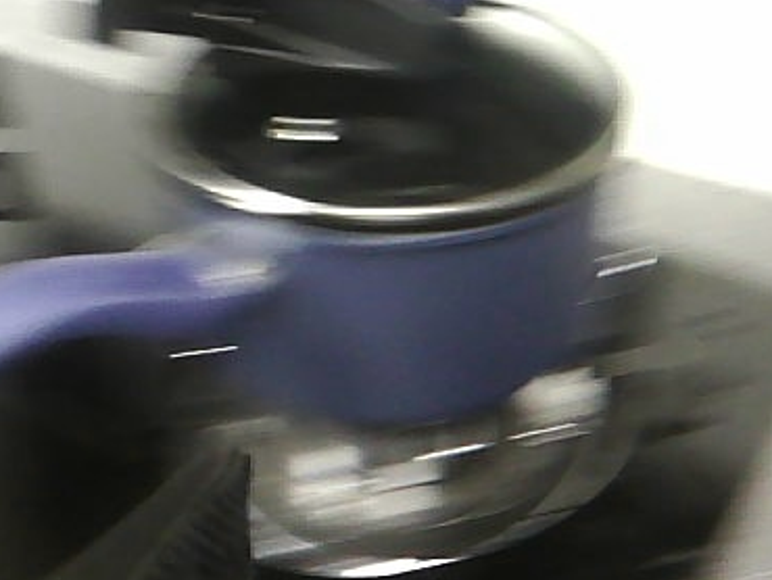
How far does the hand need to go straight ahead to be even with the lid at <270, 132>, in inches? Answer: 8.6 inches
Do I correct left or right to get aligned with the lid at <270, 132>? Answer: Left
